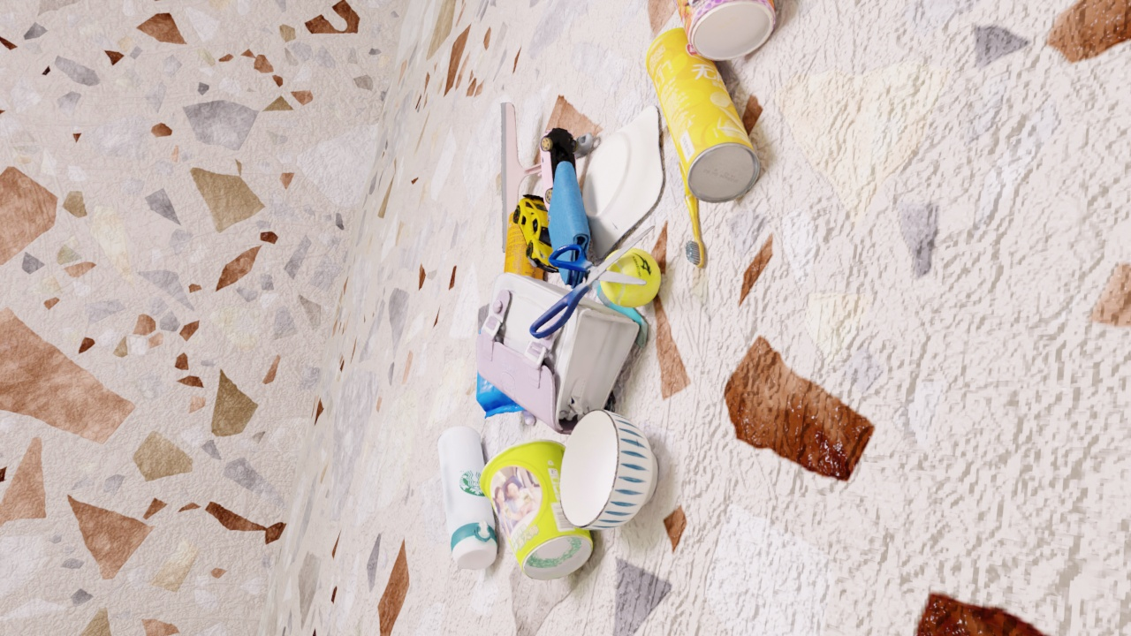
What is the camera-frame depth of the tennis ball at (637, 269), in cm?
87.0
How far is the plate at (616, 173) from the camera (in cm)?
100.2
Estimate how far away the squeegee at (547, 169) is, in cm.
121.4
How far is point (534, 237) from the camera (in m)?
1.094
